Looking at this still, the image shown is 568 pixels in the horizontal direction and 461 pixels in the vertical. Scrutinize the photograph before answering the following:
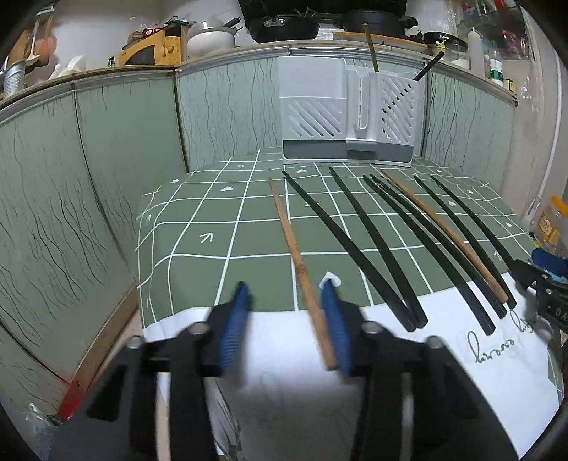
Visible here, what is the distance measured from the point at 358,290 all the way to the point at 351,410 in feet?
0.254

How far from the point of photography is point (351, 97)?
0.924ft

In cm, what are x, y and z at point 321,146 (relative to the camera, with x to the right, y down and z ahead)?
(6.0, -14.1, 32.5)

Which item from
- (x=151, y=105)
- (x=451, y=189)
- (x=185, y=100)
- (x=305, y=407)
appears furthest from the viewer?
(x=185, y=100)

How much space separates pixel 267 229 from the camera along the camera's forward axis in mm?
189

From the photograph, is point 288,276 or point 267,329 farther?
point 288,276

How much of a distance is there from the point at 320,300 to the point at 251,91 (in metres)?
0.724

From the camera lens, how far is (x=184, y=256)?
16.1cm

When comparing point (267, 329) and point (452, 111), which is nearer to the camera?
point (267, 329)

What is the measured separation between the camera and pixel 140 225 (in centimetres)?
23.5

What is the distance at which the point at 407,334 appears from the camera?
0.101m

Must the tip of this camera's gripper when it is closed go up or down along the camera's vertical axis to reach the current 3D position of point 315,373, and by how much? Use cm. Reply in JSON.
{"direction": "down", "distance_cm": 3.1}

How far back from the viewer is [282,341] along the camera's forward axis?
10.3cm

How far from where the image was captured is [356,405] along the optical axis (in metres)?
0.072

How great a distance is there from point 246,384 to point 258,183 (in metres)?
0.235

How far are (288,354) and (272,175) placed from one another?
24.7 cm

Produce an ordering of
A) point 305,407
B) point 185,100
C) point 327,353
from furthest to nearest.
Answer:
point 185,100 → point 327,353 → point 305,407

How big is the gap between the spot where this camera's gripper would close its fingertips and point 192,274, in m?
0.067

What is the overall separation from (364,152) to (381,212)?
0.173 m

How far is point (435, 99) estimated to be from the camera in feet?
1.537

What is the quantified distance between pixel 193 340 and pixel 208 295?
6.1 centimetres

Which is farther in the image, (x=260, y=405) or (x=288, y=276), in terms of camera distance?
(x=288, y=276)

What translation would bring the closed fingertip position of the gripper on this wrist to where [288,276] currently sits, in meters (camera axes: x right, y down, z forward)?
(0.003, -0.007, 0.014)

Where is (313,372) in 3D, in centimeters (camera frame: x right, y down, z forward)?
(1.4, 6.5, 8.8)

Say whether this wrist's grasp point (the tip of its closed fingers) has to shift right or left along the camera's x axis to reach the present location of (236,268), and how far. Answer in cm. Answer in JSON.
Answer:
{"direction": "left", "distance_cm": 3.3}

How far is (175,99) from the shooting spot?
2.176 ft

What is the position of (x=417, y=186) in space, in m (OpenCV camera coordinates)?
(0.191, -0.069, 0.265)
